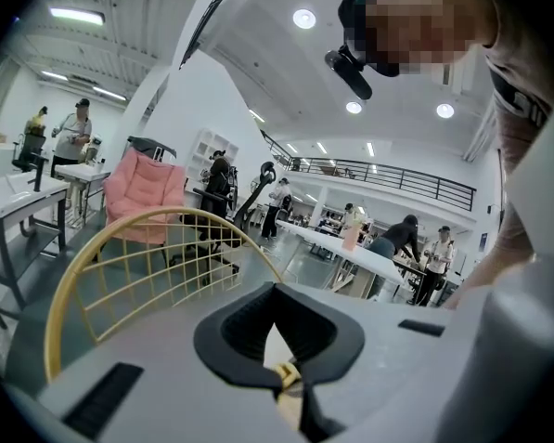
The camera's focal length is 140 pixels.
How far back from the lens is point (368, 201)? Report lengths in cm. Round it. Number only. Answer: 484
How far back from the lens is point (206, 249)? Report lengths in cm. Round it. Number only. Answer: 128
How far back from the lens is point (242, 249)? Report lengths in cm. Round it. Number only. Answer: 218
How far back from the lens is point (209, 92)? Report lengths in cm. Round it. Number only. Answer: 215
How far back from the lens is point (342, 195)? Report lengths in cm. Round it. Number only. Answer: 534
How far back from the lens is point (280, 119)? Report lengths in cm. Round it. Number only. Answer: 611
